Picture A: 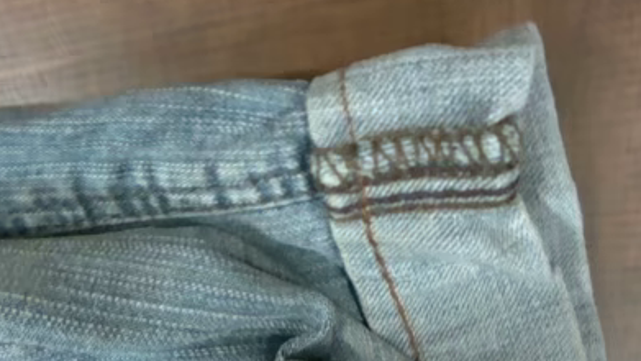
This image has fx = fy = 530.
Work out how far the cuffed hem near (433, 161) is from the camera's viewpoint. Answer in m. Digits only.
0.090
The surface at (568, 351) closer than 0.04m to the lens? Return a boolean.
false
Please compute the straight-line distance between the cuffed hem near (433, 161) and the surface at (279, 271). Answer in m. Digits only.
0.034
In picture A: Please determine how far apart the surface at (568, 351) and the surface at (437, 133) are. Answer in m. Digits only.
0.045
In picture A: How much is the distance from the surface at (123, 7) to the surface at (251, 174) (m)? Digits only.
0.040
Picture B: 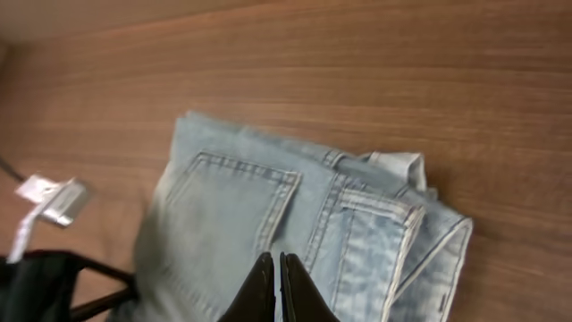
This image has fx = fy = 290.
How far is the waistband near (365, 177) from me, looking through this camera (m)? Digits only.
0.213
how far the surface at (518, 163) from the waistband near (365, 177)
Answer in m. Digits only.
0.108
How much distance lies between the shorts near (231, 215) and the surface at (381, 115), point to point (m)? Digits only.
0.160
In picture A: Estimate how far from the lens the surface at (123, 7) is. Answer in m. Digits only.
0.099
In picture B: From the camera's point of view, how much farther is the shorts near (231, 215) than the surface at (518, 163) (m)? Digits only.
0.061
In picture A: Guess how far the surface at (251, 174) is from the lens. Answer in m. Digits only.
0.096
